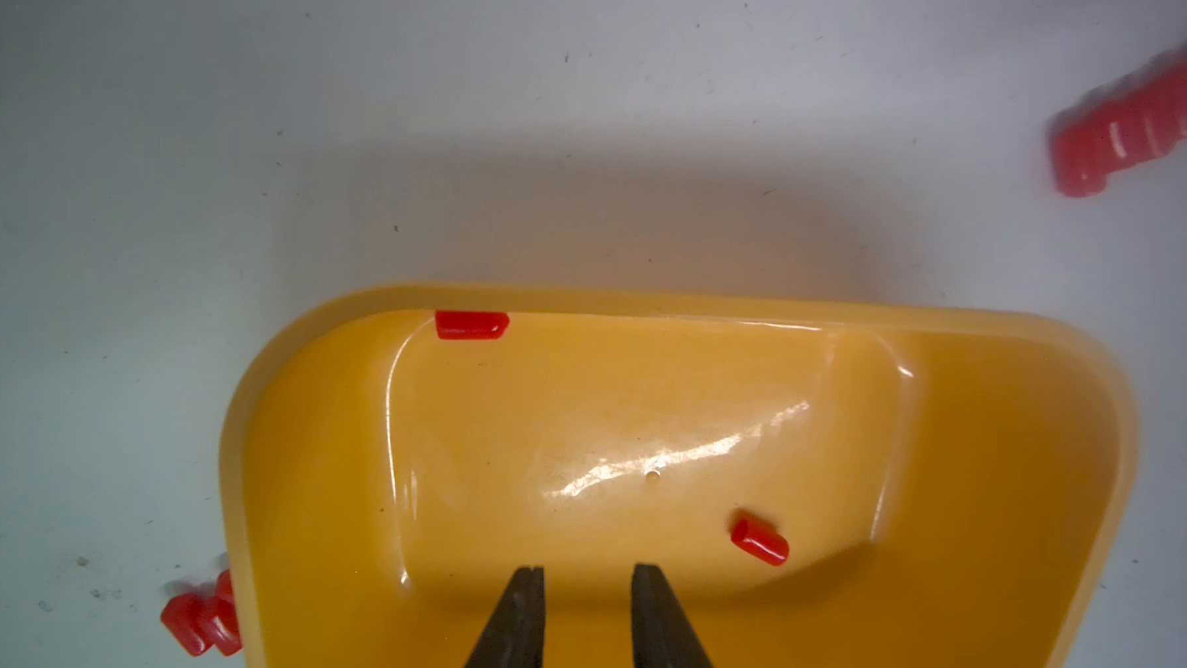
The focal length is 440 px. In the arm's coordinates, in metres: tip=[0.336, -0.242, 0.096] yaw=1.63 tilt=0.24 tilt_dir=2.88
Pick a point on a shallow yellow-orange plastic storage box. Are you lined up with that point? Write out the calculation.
Shallow yellow-orange plastic storage box: at (928, 439)
Where the gripper would land: (574, 420)
Offset right in the picture ≈ 0.146 m
Offset up in the picture ≈ -0.012 m
Picture right, in the arm's axes = (cos(yaw), sin(yaw)) = (cos(1.63), sin(1.63)) = (-0.059, 0.998)
Picture up, in the arm's axes = (-sin(yaw), cos(yaw)) = (-0.998, -0.059)
Move = offset right · picture right + offset up · picture up = 0.146 · (-0.059, 0.998) + (-0.012) · (-0.998, -0.059) = (0.003, 0.146) m
New position = tip + move = (0.336, -0.242) + (0.003, 0.146) = (0.339, -0.096) m
Distance to move = √(0.003² + 0.146²) = 0.146 m
Lined up (within 0.02 m)? 0.146 ≥ 0.02, so no
